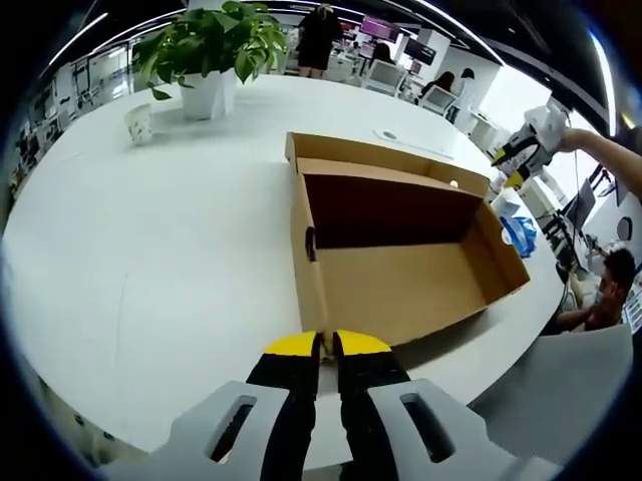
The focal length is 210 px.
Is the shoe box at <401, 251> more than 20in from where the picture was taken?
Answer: no
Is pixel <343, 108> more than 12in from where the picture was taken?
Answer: yes
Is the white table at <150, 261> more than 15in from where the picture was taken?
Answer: no
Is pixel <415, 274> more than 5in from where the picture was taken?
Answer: yes
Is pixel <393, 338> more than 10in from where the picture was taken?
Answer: no
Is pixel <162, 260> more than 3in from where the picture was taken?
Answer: yes
